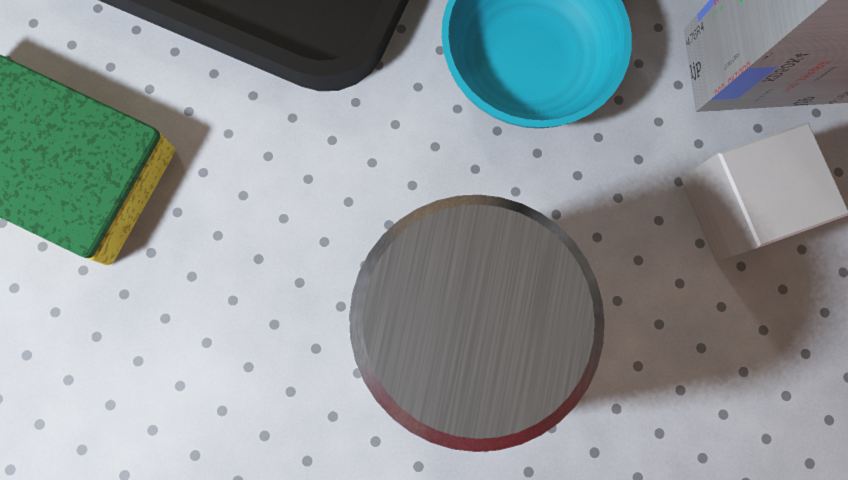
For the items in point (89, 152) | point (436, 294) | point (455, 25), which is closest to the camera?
point (436, 294)

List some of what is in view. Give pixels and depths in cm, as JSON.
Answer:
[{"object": "can", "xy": [476, 323], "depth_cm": 20.7}, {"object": "block", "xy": [763, 192], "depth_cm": 29.0}]

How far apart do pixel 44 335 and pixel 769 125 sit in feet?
1.095

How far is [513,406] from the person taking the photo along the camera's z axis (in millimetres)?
204

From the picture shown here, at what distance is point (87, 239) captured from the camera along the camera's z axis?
0.290 metres

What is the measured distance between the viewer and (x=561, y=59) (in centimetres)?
33.5

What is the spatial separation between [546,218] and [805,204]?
0.447 feet

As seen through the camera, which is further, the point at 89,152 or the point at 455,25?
the point at 455,25

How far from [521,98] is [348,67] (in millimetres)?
79

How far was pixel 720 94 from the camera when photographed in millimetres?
316

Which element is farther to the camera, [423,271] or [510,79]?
[510,79]

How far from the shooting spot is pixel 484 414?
20.3 cm

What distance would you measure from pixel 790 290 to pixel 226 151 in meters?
0.258

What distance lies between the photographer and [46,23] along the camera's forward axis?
0.333 m

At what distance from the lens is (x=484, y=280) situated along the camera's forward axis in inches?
8.24

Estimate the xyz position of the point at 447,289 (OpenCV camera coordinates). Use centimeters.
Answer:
(0.7, 1.4, 20.8)

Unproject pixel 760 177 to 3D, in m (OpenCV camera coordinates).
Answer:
(0.134, -0.025, 0.291)

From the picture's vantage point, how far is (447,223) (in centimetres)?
21.2
